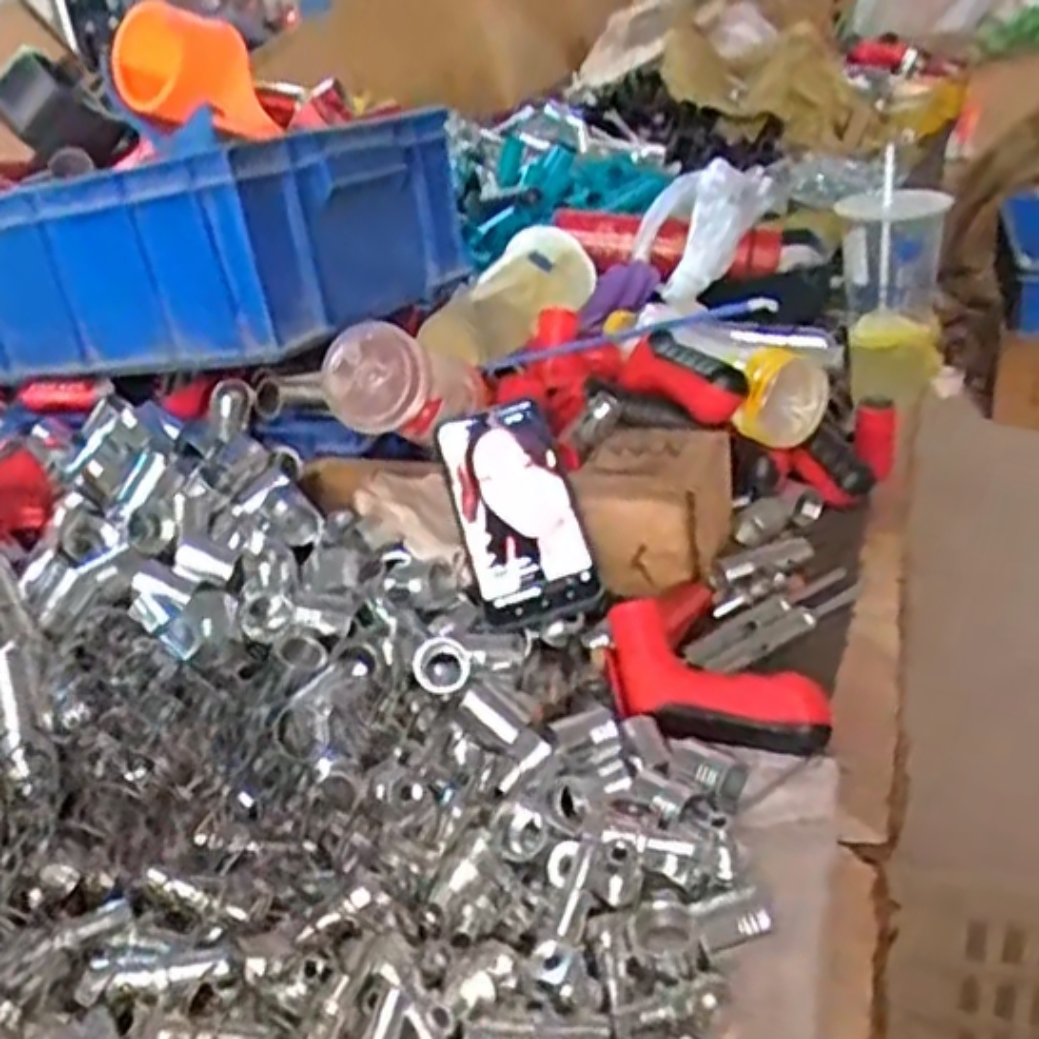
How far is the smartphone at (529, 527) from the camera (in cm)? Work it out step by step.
Edge pixels: (486, 410), (549, 623)
Actual span across the view ≈ 14.0 cm
Apparent span = sqrt((549 - 486)^2 + (623 - 410)^2) = 222 px
Focal length ≈ 1080 px
Depth = focal length * actual span / apparent span = 1080 * 14.0 / 222 = 68.1 cm
